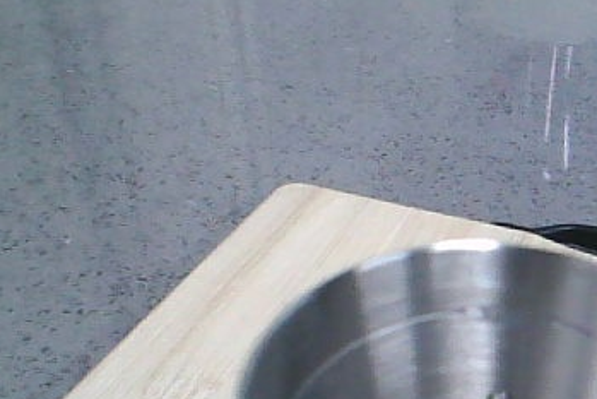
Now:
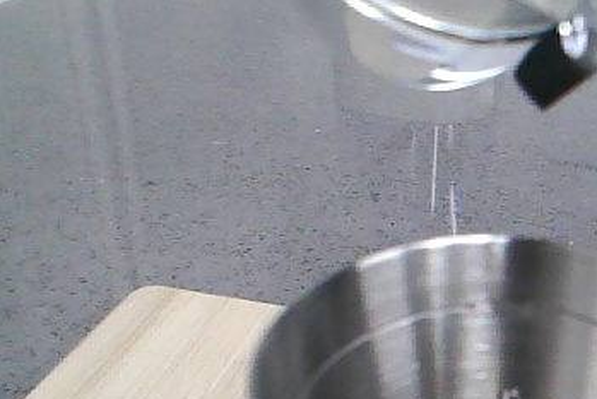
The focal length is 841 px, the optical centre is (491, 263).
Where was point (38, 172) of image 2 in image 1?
[182, 71]
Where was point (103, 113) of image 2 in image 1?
[241, 17]
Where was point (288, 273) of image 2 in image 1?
[422, 180]
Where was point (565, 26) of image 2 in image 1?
moved
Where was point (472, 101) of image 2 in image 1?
out of view
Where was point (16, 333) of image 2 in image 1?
[168, 222]
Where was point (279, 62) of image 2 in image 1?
out of view
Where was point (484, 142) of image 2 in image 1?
out of view
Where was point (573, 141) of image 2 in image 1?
out of view
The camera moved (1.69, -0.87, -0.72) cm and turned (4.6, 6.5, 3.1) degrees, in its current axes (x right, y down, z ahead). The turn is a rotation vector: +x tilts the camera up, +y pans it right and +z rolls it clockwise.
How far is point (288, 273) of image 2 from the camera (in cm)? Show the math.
In image 1: (422, 180)
Lens distortion: small
Corrected for the turn = (422, 180) rotated by (-4.6, -6.5, -3.1) degrees = (323, 254)
Disparity in x = 323 - 288 = 35 px
Pixels from centre = 323 - 491 = -168 px
Depth = (focal length * move right - pixels from centre * move ahead) / disparity = (841 * 1.69 - (-168) * (-0.72)) / 35 = (1421.29 - 120.96) / 35 = 1300.33 / 35 = 37.2 cm
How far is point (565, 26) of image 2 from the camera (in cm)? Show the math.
In image 1: it moved, so can't triangulate
Estimated depth ~ 7.5 cm
